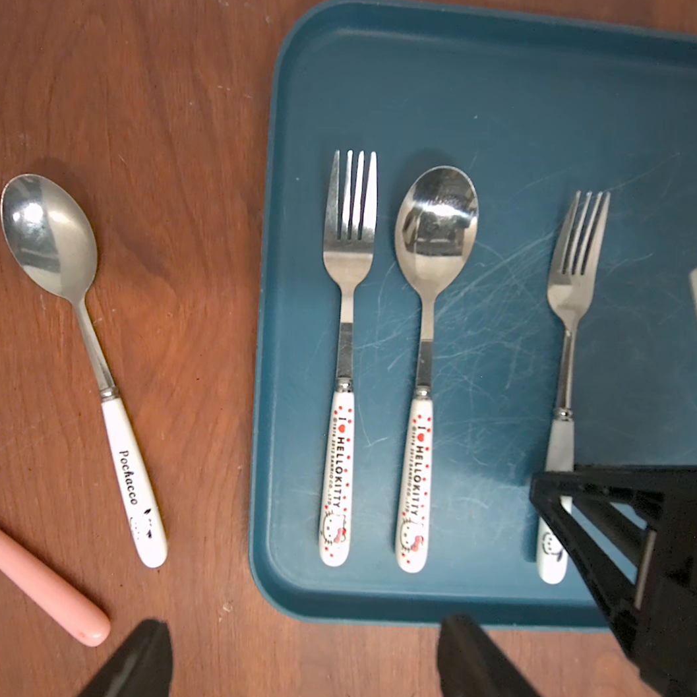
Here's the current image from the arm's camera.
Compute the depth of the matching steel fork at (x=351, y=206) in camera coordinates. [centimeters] 20.3 cm.
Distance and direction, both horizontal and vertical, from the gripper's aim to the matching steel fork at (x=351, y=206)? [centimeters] 1.8 cm to the right and 5.9 cm up.
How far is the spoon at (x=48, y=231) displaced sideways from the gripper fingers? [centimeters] 10.9 cm to the left.
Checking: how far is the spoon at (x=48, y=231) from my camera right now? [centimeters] 18.3 cm.
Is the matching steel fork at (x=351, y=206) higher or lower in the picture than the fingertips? Higher.
